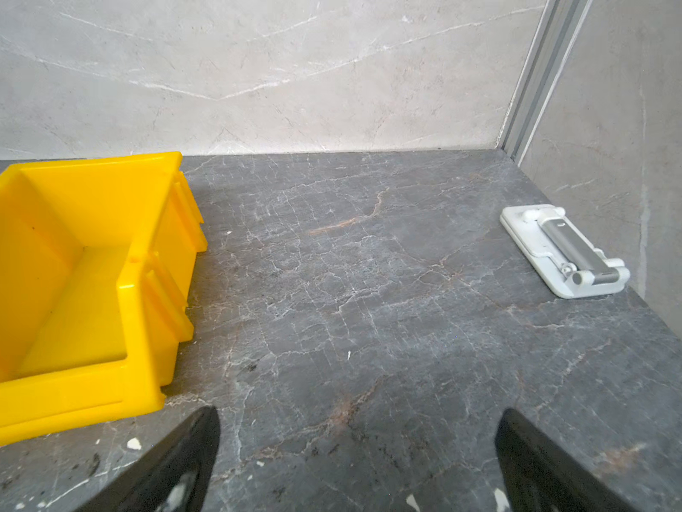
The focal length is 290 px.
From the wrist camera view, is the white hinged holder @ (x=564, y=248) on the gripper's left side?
No
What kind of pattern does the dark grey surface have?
It has a marble-like pattern of thin, pale, crack-like veins with a few brownish patches.
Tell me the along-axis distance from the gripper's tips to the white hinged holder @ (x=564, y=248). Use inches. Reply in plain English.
Around 7.0in forward.
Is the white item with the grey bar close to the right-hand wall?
Yes, it is lying on the surface close to the right-hand wall.
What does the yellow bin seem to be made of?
Hard plastic
